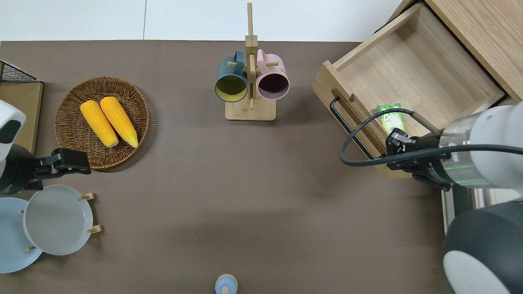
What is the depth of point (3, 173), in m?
0.362
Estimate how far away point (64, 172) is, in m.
0.460
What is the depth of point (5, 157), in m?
0.366
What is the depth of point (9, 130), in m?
0.345
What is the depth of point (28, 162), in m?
0.397
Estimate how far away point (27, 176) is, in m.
0.395
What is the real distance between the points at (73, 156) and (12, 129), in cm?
10.8
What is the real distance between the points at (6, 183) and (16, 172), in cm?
1.7
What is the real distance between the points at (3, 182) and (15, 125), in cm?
7.8
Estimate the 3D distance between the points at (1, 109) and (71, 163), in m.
0.121
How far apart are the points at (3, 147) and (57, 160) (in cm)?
8.2
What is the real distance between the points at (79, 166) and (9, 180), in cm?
9.7
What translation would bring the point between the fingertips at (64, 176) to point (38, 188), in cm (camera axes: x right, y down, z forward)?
-3.7, 1.9, -1.3
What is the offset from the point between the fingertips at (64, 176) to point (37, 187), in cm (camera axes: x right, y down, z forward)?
-3.8, 1.8, -1.4
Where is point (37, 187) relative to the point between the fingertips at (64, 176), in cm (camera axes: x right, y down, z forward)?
-3.8, 1.8, -1.4
